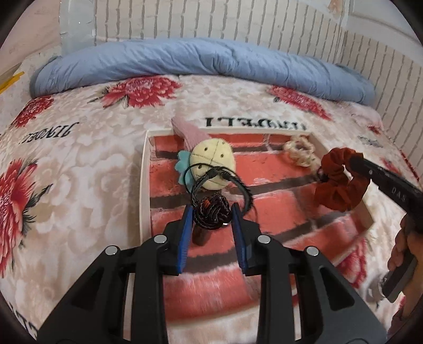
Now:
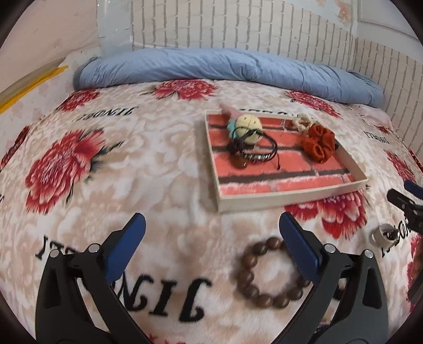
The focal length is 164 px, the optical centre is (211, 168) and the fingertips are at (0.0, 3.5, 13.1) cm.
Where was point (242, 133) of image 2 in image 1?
[200, 174]
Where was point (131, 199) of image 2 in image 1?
[61, 284]
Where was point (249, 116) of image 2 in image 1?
[213, 143]
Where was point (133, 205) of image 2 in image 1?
[64, 293]
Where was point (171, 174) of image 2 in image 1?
[97, 253]
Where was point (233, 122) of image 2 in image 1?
[187, 155]
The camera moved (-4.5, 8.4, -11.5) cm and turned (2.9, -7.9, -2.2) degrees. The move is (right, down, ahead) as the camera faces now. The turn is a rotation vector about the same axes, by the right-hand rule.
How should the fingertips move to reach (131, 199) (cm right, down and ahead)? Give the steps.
Match in image 1: (61, 284)
Lens distortion: too large to triangulate
Depth ≈ 21.5 cm
Right of the camera ≈ -11.6 cm
Down from the camera ≈ 4.5 cm
From the fingertips = (right, down, depth) - fingertips = (-11.6, 4.5, 21.5) - (0.0, 3.5, 13.1) = (-11.6, 1.0, 8.4) cm
Between the fingers? no
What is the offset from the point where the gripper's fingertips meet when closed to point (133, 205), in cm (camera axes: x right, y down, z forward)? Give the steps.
Match in image 1: (64, 293)
Lens distortion: too large to triangulate
Depth ≈ 20.9 cm
Right of the camera ≈ -11.0 cm
Down from the camera ≈ 5.2 cm
From the fingertips = (right, down, depth) - fingertips = (-11.0, 5.2, 20.9) - (0.0, 3.5, 13.1) = (-11.0, 1.7, 7.8) cm
Between the fingers? no
